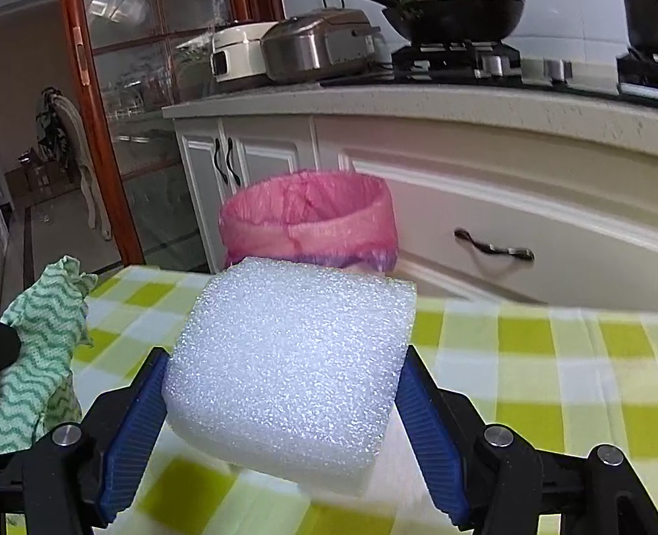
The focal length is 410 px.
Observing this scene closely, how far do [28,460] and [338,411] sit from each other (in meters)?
0.07

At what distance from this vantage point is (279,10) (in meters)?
1.42

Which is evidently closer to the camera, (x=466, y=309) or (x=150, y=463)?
(x=150, y=463)

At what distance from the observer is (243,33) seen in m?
1.16

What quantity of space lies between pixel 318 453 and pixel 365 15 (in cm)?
126.4

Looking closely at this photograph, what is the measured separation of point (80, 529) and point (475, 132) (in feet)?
1.76

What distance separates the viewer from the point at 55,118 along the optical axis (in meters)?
2.06

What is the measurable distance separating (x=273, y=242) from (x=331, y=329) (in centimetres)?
38.4

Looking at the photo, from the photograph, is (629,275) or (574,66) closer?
(629,275)

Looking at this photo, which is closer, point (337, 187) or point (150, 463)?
point (150, 463)

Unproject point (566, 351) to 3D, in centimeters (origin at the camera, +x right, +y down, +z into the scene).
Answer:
(22.3, 7.8, 32.9)

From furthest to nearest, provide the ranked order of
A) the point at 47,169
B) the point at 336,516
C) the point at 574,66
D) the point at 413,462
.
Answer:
the point at 47,169 → the point at 574,66 → the point at 413,462 → the point at 336,516

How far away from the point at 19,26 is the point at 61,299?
18.930 ft

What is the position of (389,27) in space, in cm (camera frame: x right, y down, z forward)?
(21.2, -75.2, 112.1)

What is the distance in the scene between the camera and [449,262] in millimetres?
621

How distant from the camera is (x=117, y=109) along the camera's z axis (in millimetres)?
1274

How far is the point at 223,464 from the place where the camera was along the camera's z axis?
0.27m

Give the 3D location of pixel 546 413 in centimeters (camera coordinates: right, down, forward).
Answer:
(17.4, 11.4, 27.3)

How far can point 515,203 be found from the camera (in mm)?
493

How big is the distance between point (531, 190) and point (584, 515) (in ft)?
1.57

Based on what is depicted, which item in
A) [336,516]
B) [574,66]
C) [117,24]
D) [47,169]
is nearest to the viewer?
[336,516]

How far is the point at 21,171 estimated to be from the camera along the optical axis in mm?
4093

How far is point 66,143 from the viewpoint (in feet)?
7.18
